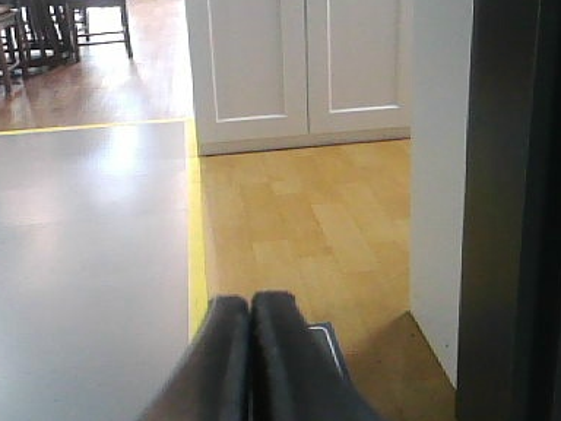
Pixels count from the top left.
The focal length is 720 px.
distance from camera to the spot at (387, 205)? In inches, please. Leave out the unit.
88
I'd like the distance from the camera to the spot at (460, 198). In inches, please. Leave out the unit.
52
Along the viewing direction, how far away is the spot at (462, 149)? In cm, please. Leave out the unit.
129
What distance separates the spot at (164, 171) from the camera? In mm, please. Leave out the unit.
2545
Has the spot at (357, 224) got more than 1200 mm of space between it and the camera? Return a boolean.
true
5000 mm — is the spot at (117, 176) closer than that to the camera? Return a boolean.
true
